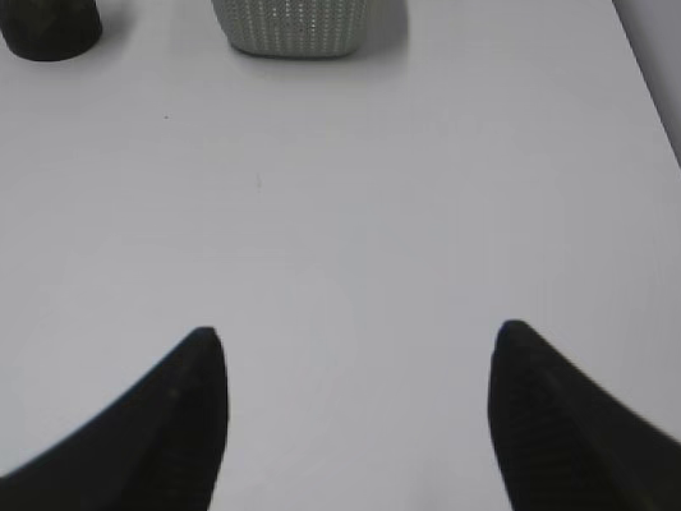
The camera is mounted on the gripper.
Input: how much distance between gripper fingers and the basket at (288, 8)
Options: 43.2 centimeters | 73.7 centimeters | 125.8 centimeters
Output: 43.2 centimeters
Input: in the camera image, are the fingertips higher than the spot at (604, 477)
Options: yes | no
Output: yes
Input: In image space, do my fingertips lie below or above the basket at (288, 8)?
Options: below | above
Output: below
